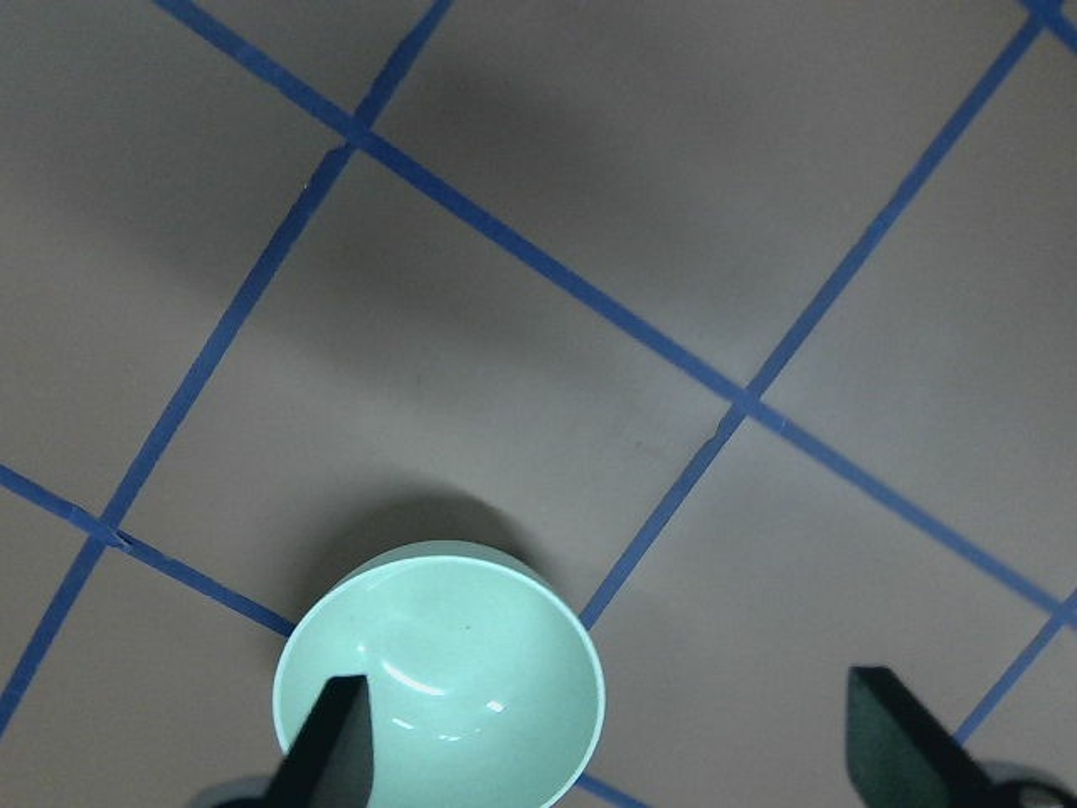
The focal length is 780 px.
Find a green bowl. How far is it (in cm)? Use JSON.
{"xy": [480, 665], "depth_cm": 41.3}
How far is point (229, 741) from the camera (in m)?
0.421
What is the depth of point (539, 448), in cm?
40.1
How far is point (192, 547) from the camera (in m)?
0.396
